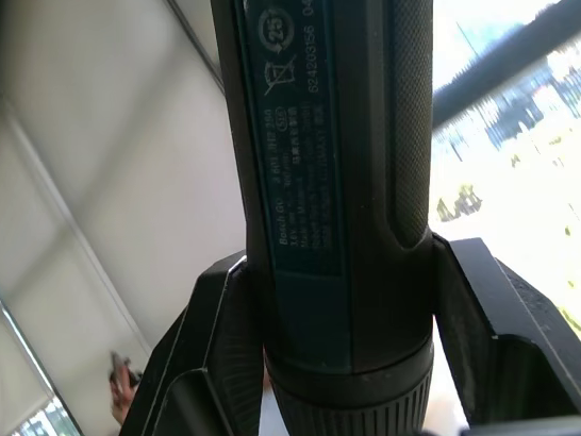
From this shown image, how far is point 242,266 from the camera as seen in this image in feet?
0.280

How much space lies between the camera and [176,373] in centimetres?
6.2

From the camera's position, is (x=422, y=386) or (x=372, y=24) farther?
(x=422, y=386)

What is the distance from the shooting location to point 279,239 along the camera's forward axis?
0.237 ft

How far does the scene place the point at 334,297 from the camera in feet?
0.241

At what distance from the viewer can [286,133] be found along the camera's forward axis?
6.5 cm

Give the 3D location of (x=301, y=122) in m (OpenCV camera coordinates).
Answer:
(0.002, -0.015, 0.065)

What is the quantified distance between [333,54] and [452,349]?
57 mm

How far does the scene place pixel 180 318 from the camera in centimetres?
7.4

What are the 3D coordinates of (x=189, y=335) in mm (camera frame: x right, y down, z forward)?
(-16, 19, 68)

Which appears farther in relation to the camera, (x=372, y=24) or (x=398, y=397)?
(x=398, y=397)

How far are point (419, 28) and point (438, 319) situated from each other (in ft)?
0.190

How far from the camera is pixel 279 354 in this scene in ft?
0.280

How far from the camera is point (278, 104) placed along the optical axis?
64 millimetres

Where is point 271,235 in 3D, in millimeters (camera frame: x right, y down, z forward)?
(-3, 3, 72)

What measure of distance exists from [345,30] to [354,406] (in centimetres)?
7.1

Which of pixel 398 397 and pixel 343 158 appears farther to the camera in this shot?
pixel 398 397

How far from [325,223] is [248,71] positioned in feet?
0.088

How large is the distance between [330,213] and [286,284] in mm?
16

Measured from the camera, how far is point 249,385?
7.7cm

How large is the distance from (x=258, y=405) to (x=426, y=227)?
0.047m
